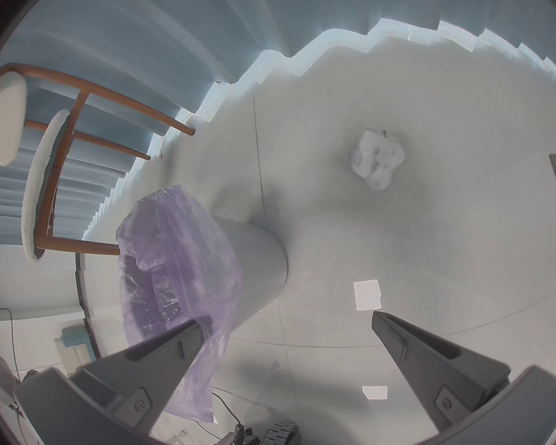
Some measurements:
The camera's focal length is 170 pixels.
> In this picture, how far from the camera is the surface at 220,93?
Close to 0.536 metres.
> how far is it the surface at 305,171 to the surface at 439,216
Roughly 0.280 metres.
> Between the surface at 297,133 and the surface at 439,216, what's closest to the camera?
Looks like the surface at 439,216.
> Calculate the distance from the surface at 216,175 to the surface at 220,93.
It comes to 0.333 metres.
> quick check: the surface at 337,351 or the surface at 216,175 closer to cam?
Going with the surface at 337,351.
